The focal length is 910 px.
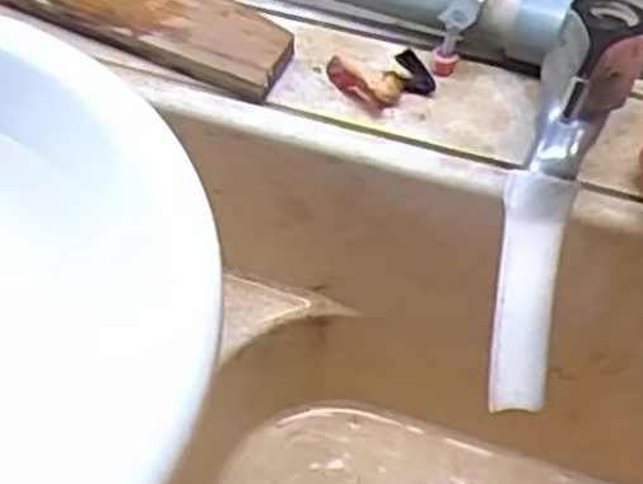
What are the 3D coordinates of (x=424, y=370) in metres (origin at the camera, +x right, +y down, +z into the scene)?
(0.052, 0.065, 0.474)

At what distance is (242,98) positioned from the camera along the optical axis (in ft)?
1.249

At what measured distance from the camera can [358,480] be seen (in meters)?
0.508

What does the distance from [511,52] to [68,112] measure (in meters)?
0.192

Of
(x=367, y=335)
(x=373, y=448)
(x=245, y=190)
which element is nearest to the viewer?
(x=245, y=190)

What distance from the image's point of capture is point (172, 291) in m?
0.419

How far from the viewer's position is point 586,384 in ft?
1.447

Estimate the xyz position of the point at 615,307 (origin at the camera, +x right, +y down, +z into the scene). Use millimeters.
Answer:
(121, 27, 393)

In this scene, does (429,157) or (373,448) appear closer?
(429,157)

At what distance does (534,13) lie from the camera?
0.382 metres

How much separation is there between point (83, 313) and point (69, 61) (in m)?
0.126

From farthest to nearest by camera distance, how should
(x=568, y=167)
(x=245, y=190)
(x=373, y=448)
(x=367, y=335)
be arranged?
1. (x=373, y=448)
2. (x=367, y=335)
3. (x=245, y=190)
4. (x=568, y=167)

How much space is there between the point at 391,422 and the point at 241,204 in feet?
0.561

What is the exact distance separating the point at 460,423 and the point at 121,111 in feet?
0.822

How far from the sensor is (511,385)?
324 millimetres

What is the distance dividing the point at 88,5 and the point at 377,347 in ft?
0.719

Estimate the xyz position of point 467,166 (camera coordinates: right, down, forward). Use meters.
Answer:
(0.057, -0.030, 0.368)

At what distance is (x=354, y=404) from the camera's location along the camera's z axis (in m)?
0.516

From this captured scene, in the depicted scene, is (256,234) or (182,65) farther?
(256,234)

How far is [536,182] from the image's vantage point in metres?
0.311

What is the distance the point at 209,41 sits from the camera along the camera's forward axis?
383mm

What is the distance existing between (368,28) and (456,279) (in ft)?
0.388

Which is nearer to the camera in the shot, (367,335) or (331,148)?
(331,148)
